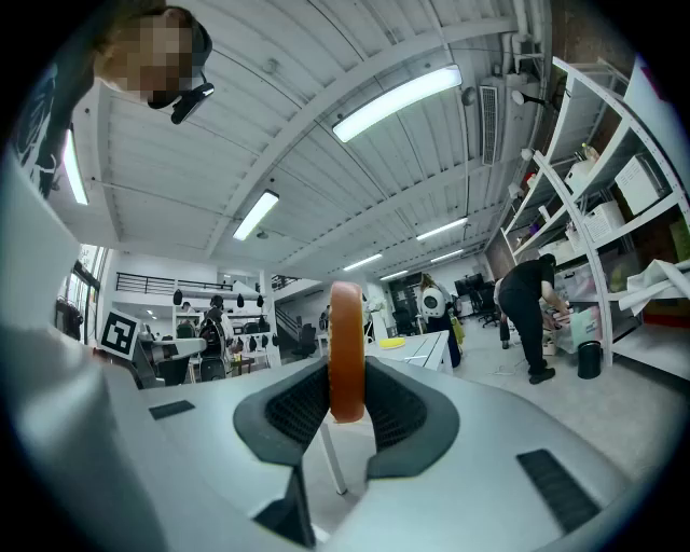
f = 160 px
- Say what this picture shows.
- A gripper holds an upright orange-brown object in a large white-ceilinged workspace with shelves and people in the background.
- what's the gap in depth from the surface at [401, 154] to the surface at [297, 219]
(Unit: meters) Tell me briefly.
- Roughly 0.98 m.
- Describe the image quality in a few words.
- Brightly lit, with strong fisheye distortion.
- Is the distance from the camera to the surface at [442, 222] smaller than the distance from the camera to the surface at [367, 169]? Write 1 for yes and 0 for no.
- 0
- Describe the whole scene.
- A wide fisheye view looks past a gripper with dark fingers pinching a rounded orange-brown object. Behind it is a large indoor workspace with long ceiling lights, a white table and a railing in the distance. On the right, a person in dark clothes bends over near tall white shelves, and a person with a blurred face appears at the upper left.
- Work out how far the point located at [431, 350] is from the camera's viewpoint. (Unit: meters) Tell me briefly.
- I'd estimate 0.66 m.
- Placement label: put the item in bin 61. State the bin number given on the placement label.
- The item should go in bin 61.
- how far away is the surface at [228, 195] from the camera in this shot
(Unit: meters) Tell me briefly.
- It's 1.90 m away.
